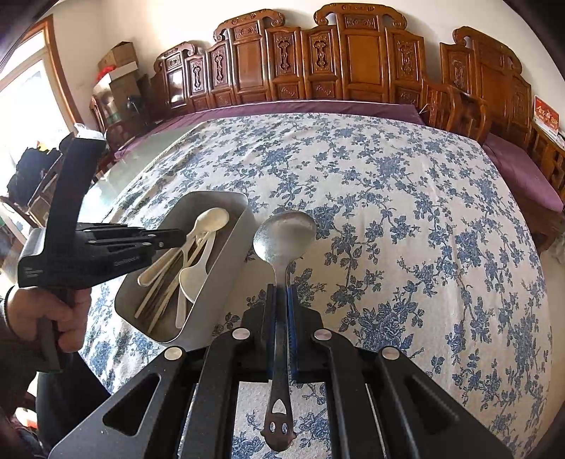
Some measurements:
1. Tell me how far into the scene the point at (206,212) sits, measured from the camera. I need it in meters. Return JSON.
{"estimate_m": 0.279}
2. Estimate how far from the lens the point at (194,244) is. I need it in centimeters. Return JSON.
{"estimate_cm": 28.2}
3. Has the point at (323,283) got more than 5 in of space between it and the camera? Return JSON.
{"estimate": true}
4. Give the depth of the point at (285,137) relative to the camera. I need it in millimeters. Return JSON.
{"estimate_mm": 488}
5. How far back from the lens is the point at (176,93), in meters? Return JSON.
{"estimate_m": 1.352}
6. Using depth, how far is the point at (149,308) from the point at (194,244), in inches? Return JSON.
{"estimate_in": 4.4}
